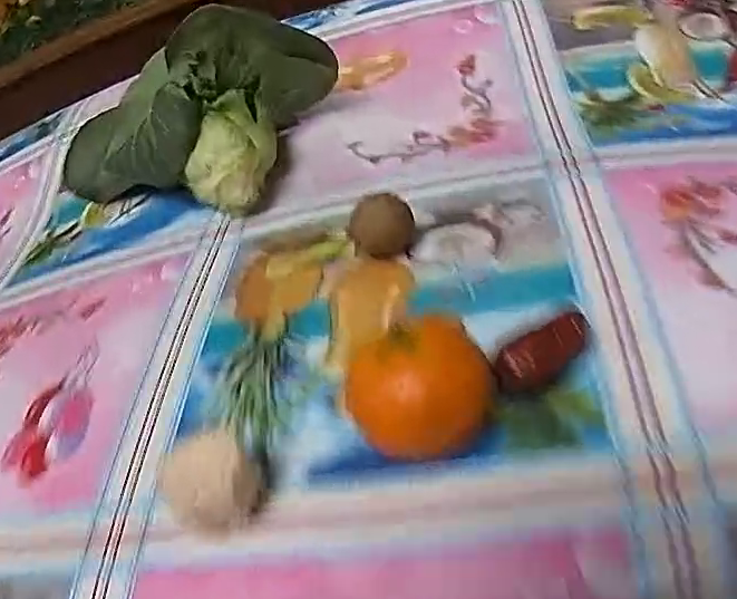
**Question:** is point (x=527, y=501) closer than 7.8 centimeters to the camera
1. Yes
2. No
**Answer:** 2

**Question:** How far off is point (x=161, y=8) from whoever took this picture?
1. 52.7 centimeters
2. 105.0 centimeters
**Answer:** 2

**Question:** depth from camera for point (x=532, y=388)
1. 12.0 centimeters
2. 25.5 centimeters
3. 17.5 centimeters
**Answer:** 3

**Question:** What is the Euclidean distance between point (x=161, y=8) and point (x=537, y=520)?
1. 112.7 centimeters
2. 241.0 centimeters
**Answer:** 1

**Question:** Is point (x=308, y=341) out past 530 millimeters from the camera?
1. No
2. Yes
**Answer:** 1

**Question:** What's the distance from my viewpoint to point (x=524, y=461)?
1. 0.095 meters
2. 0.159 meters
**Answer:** 2

